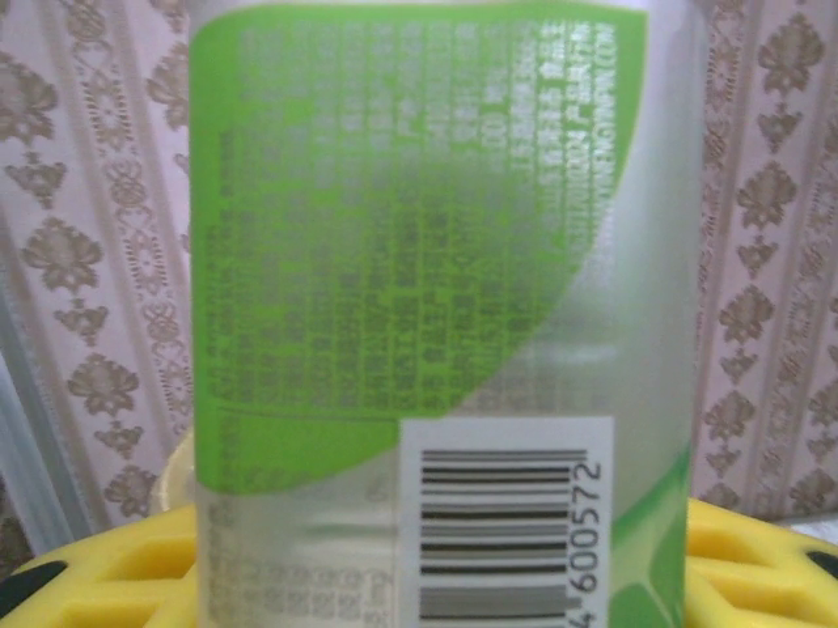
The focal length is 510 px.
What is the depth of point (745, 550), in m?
0.065
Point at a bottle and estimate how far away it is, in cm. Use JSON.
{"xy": [447, 195], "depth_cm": 4.5}
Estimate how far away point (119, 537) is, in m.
0.071
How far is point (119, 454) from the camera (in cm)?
54.5
